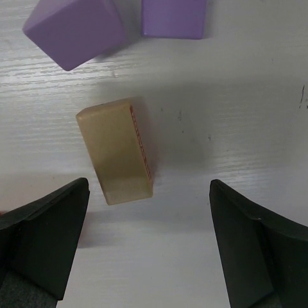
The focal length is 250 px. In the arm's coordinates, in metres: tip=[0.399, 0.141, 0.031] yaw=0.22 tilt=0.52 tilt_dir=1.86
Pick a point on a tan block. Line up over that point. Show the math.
Tan block: pixel (115, 150)
Spot straight below the gripper: (148, 184)
Error right in the image ~ -0.018 m
Error up in the image ~ 0.021 m
Image right, in the arm's axes = (cos(yaw), sin(yaw)) = (cos(0.22), sin(0.22)) = (0.976, 0.218)
Image up, in the arm's axes = (-sin(yaw), cos(yaw)) = (-0.218, 0.976)
Move = error right * image right + error up * image up = -0.018 * (0.976, 0.218) + 0.021 * (-0.218, 0.976) = (-0.022, 0.017) m
Target = tip + move = (0.399, 0.141) + (-0.022, 0.017) = (0.377, 0.158) m
Length of the move = sqrt((-0.022)**2 + 0.017**2) = 0.028 m
Already lined up (within 0.02 m)? 0.028 >= 0.02, so no
